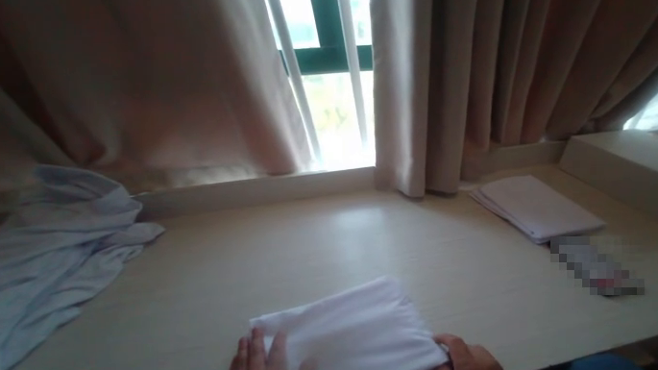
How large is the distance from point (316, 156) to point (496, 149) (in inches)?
19.01

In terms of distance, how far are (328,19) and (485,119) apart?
1.427 feet

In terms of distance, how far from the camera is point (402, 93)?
0.601m

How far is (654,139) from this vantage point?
674 millimetres

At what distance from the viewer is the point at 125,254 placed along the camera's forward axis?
27.78 inches

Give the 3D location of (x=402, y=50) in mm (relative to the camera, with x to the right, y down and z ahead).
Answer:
(135, -323, 558)

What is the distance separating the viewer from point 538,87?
2.276ft

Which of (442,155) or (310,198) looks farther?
(310,198)

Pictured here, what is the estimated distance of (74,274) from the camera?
2.050 feet

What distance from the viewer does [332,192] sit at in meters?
0.801

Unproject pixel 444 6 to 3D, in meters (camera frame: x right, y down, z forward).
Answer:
(0.188, -0.383, 0.489)

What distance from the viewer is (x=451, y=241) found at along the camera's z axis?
0.602 metres

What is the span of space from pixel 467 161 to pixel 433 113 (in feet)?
0.693

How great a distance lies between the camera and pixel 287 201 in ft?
2.689

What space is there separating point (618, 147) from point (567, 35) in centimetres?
37.1

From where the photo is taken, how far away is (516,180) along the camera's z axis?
2.224 ft

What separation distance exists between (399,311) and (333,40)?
0.734 meters

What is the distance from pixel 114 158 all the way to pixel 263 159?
30.7cm

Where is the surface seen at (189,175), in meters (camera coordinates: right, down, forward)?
(-0.339, -0.029, 0.866)
